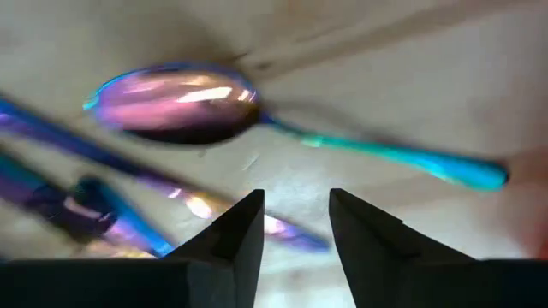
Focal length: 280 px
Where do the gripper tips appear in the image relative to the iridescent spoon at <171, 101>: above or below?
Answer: below
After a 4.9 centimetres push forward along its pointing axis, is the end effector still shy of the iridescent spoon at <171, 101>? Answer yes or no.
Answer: no
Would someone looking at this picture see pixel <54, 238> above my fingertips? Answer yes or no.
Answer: no
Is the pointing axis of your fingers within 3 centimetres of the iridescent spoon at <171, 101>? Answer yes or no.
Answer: no
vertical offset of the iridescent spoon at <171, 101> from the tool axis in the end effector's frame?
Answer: 3.5 centimetres up
